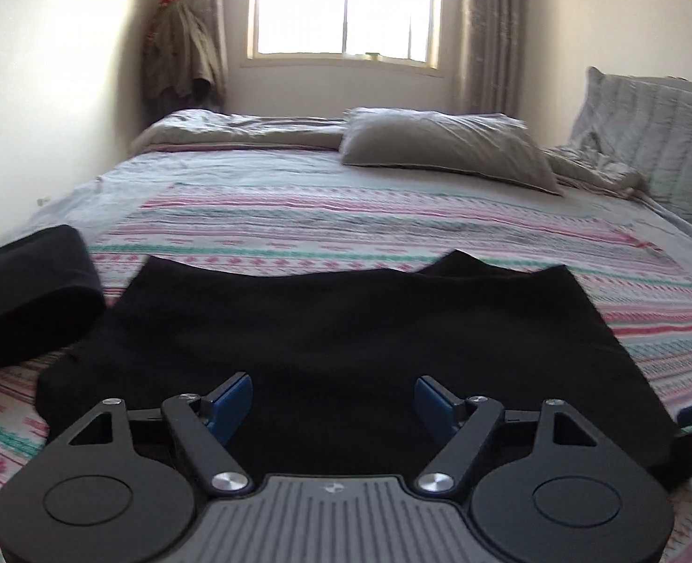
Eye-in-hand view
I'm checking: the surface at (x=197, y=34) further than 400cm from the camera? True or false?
False

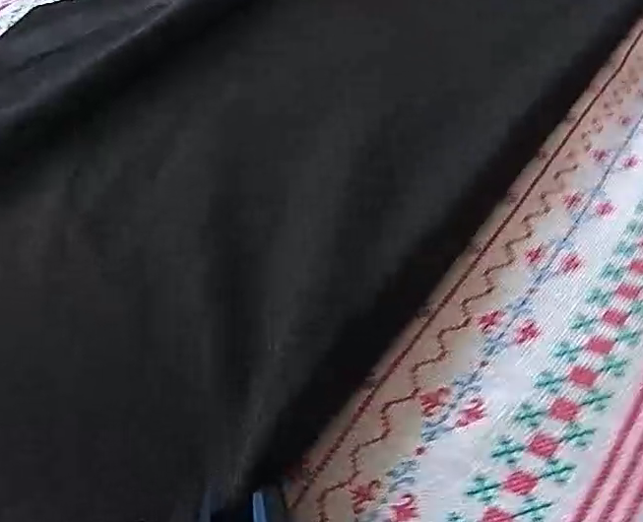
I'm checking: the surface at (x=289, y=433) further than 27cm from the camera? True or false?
False

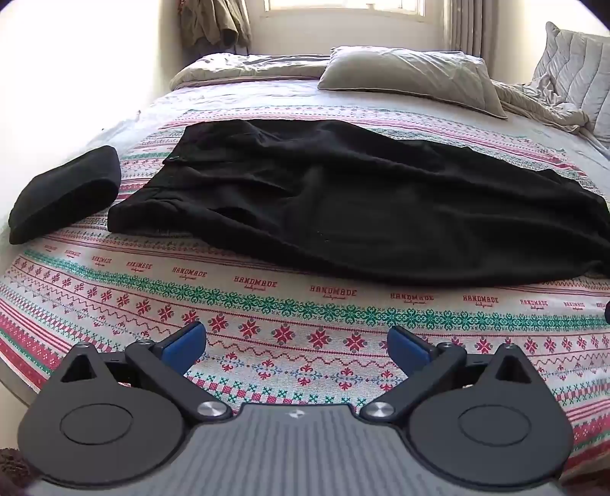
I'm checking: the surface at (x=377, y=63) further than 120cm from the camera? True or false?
False

